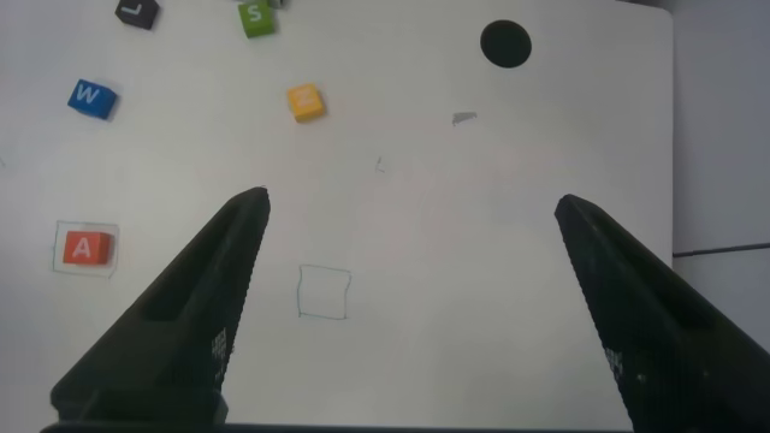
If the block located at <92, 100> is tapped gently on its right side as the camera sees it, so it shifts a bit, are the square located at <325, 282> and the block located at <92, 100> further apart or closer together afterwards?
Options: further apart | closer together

further apart

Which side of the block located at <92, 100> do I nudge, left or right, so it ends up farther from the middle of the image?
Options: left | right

right

